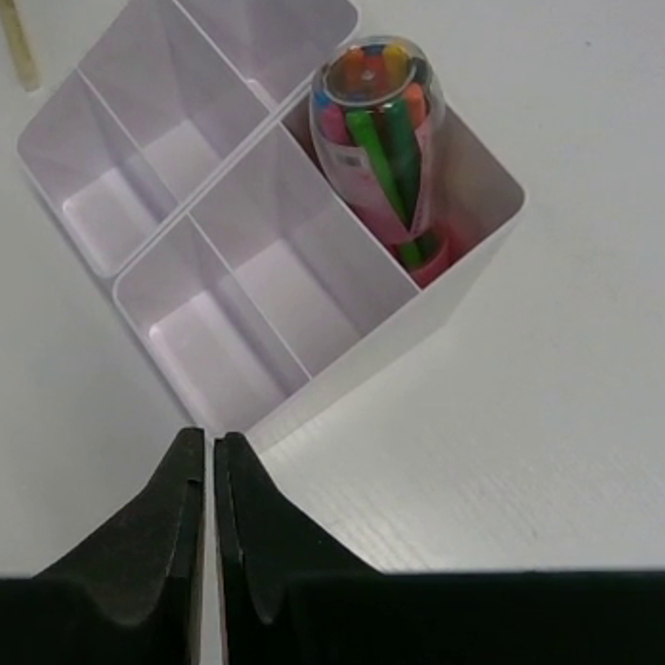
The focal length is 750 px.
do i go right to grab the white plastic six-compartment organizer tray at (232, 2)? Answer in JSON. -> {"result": true}
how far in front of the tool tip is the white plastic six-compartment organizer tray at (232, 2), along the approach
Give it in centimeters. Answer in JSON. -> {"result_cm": 29.3}
